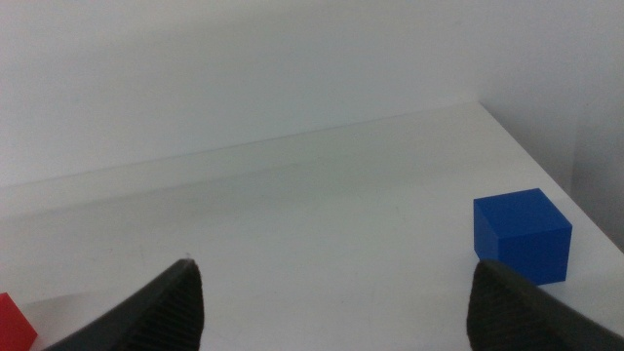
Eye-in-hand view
the blue cube at (523, 235) distance along gripper axis ... 0.157 m
L/R offset to the red cube at (12, 322) ... left by 0.244 m
TCP to the red cube at (12, 322) along tool axis ... 0.184 m
the blue cube at (523, 235) side-to-side offset ... right by 0.130 m
